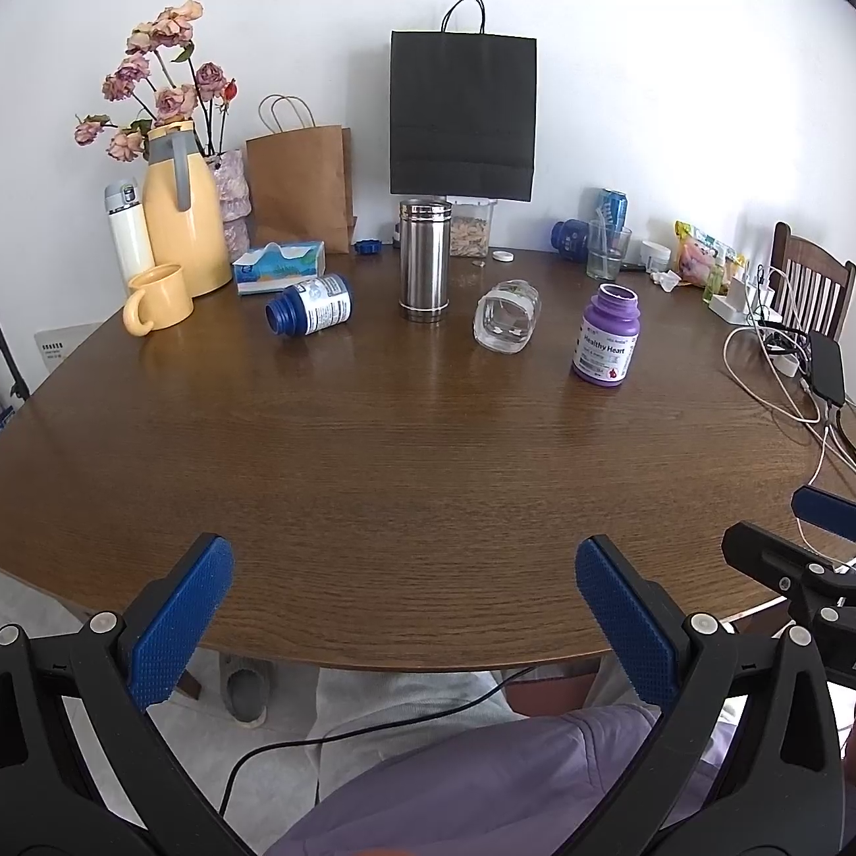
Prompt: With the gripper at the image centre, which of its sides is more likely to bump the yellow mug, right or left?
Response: Left

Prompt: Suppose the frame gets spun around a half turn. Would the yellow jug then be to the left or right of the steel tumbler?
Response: Right

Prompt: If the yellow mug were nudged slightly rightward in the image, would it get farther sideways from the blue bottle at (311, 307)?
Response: No

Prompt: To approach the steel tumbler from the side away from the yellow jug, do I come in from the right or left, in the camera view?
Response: Right

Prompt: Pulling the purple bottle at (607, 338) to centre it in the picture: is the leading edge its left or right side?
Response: Left

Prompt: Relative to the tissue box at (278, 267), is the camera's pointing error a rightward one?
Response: Yes

